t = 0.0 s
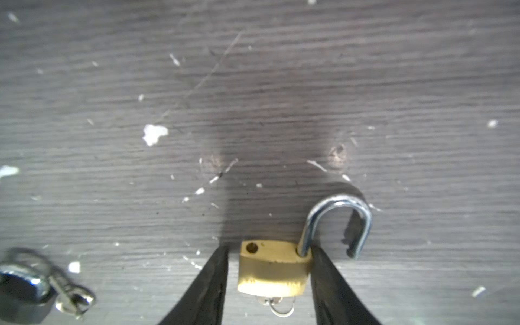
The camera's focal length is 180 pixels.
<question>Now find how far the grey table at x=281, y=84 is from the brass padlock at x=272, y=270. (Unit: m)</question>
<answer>0.077 meters.</answer>
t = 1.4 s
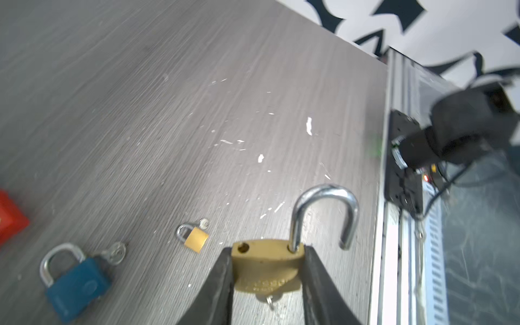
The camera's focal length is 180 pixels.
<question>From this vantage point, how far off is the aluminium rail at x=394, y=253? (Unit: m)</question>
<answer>0.283 meters.</answer>
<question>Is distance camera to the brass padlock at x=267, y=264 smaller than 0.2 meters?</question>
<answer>Yes.</answer>
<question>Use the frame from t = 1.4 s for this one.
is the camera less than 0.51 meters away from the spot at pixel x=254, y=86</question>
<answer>Yes.</answer>
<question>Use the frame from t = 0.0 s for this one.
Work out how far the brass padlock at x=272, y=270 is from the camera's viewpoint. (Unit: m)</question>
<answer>0.085 meters.</answer>
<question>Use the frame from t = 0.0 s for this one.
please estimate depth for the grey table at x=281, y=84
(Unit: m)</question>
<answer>0.061 meters.</answer>
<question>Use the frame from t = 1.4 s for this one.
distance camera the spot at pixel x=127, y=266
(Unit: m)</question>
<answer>0.194 meters.</answer>
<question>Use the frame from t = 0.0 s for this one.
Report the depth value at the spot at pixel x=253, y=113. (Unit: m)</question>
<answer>0.066 meters.</answer>
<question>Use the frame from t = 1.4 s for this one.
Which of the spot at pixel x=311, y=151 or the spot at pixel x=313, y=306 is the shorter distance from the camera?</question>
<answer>The spot at pixel x=313, y=306.</answer>
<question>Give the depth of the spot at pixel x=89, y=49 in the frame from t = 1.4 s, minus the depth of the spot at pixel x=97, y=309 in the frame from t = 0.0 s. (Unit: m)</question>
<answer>0.145 meters.</answer>
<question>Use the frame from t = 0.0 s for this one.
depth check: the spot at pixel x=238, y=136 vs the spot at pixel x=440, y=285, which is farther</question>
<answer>The spot at pixel x=440, y=285.</answer>
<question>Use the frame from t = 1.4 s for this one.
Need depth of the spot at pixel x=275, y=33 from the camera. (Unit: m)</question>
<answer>0.399 meters.</answer>
